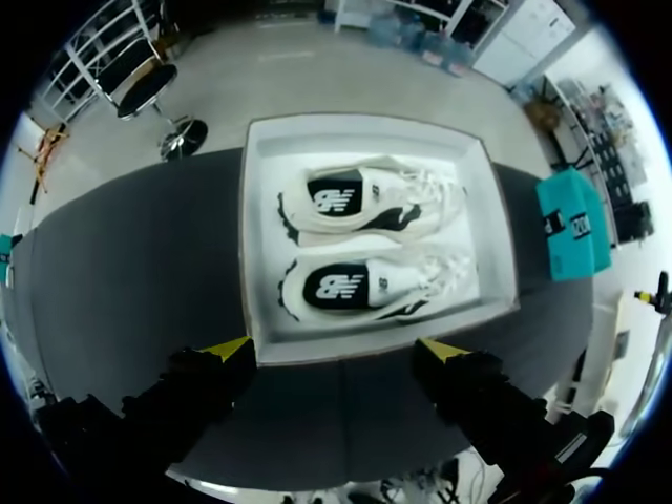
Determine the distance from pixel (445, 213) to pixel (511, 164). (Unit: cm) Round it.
roughly 193 centimetres
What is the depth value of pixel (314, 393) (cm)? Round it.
roughly 30 centimetres
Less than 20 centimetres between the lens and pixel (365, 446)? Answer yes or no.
no
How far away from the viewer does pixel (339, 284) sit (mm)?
roughly 275 millimetres
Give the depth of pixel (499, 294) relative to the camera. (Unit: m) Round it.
roughly 0.30 metres
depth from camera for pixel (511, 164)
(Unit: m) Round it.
roughly 1.38 metres
